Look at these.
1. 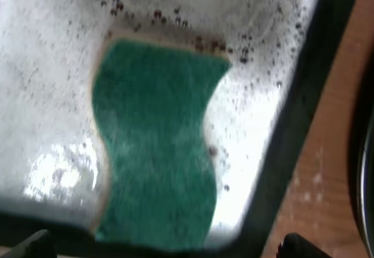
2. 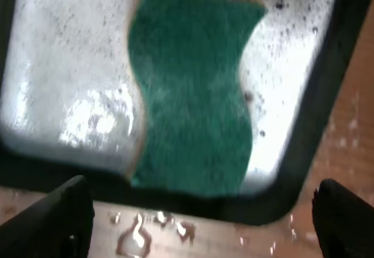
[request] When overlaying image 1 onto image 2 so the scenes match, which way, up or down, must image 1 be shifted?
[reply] up
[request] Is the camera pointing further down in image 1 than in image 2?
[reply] no
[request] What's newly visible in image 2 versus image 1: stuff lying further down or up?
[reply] down
